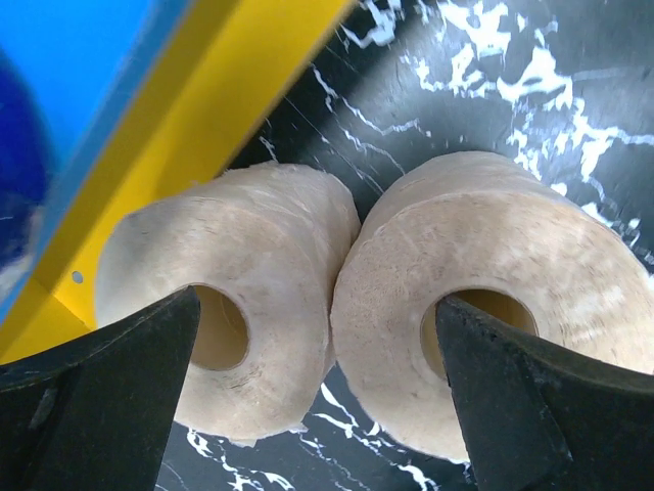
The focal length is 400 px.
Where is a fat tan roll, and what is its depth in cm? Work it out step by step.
Position in the image: (468, 224)
Opposite edges: (339, 361), (612, 232)
Apparent span = sqrt((612 - 339)^2 + (361 - 232)^2) = 302 px
Physical span: about 10.1 cm
Depth = focal length * physical span / apparent span = 400 * 10.1 / 302 = 13.4 cm
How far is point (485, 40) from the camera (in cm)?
20.1
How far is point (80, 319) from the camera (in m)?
0.308
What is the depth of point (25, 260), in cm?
11.4
